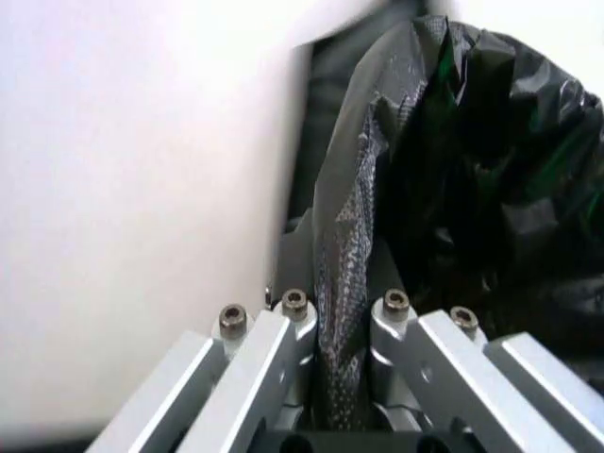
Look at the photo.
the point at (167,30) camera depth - 33.0 cm
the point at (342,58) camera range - 37.3 cm
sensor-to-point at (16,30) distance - 29.1 cm
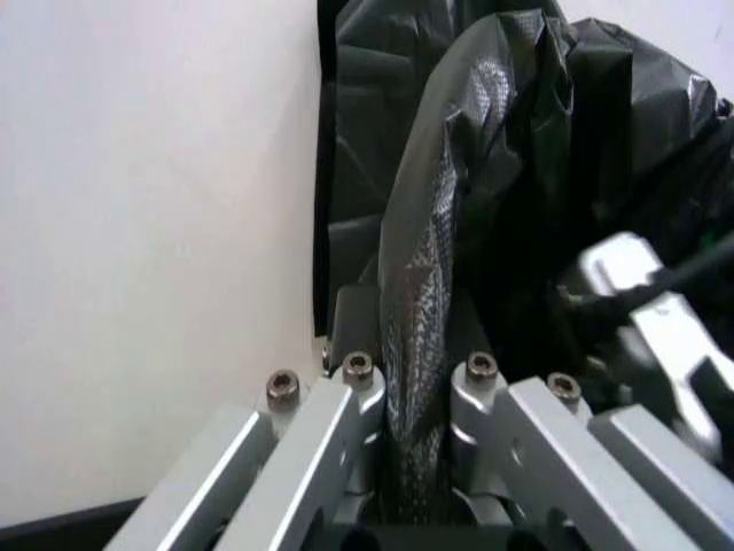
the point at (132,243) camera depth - 35.8 cm
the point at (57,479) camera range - 39.4 cm
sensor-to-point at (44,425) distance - 37.4 cm
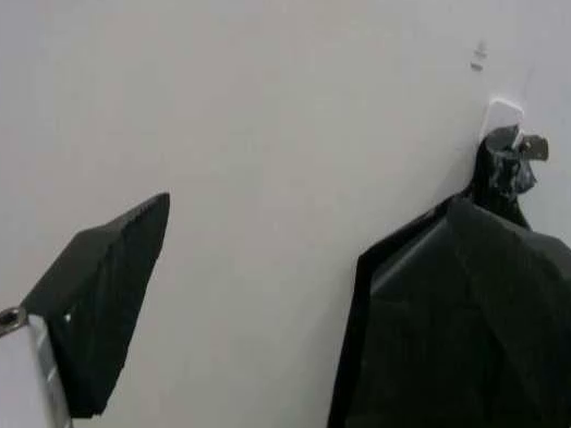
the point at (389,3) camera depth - 42.1 cm
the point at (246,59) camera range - 41.4 cm
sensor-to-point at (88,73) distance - 39.7 cm
